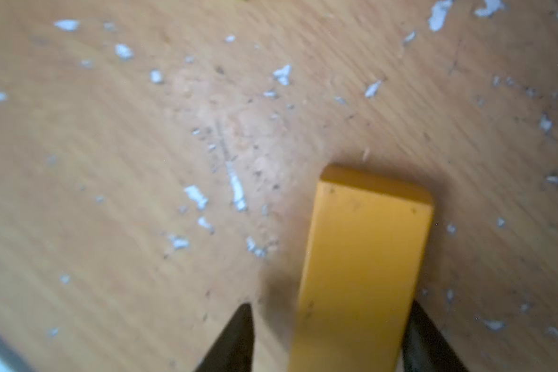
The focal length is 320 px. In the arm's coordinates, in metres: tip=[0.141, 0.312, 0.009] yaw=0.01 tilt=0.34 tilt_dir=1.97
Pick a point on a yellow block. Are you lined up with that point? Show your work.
Yellow block: at (372, 213)
Going straight down, the gripper lands at: (319, 320)
Offset right in the image ≈ 0.014 m
Offset up in the image ≈ 0.036 m
Image right, in the arm's axes = (cos(yaw), sin(yaw)) = (cos(0.01), sin(0.01)) = (1.000, 0.010)
Image up, in the arm's axes = (-sin(yaw), cos(yaw)) = (-0.010, 1.000)
Move = offset right × image right + offset up × image up = 0.014 × (1.000, 0.010) + 0.036 × (-0.010, 1.000) = (0.014, 0.036) m
Goal = tip + move = (0.141, 0.312) + (0.014, 0.036) = (0.155, 0.348) m
Length of the move = √(0.014² + 0.036²) = 0.039 m
Lined up (within 0.02 m)? 0.039 ≥ 0.02, so no
